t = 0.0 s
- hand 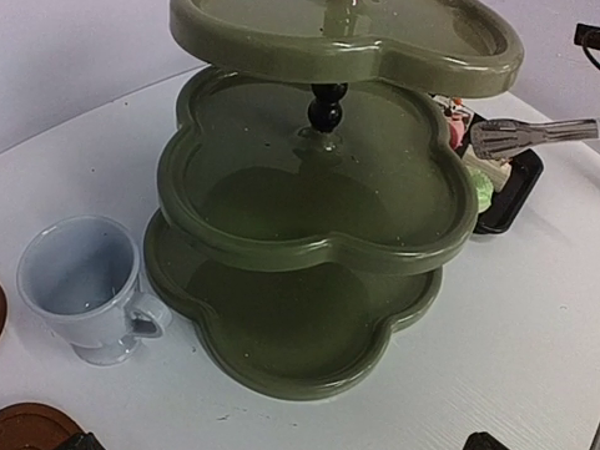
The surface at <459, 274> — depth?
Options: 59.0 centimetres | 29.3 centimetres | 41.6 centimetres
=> 41.6 centimetres
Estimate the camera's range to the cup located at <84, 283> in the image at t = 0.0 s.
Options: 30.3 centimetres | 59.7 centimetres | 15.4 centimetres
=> 30.3 centimetres
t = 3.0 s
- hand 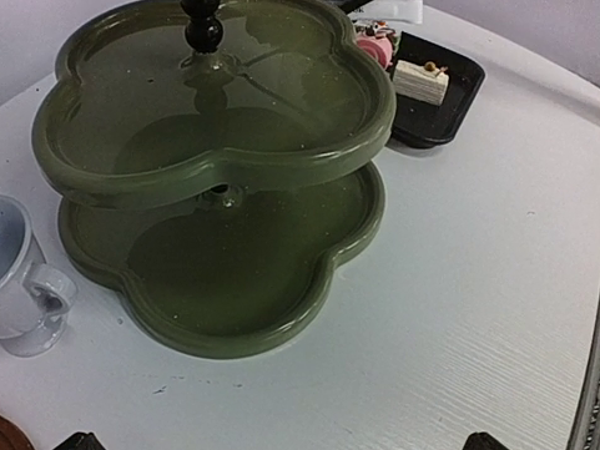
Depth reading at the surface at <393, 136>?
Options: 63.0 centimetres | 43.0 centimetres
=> 43.0 centimetres
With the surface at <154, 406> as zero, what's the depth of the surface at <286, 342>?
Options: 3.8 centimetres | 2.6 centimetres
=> 3.8 centimetres
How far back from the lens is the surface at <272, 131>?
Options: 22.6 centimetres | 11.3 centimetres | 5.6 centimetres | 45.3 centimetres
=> 22.6 centimetres
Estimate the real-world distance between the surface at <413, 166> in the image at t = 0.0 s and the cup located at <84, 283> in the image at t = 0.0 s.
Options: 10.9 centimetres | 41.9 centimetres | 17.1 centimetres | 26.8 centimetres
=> 26.8 centimetres
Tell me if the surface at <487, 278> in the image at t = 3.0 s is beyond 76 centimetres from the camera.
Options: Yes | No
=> No
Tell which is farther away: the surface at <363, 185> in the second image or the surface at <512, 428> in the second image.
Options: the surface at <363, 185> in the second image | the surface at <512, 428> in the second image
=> the surface at <363, 185> in the second image
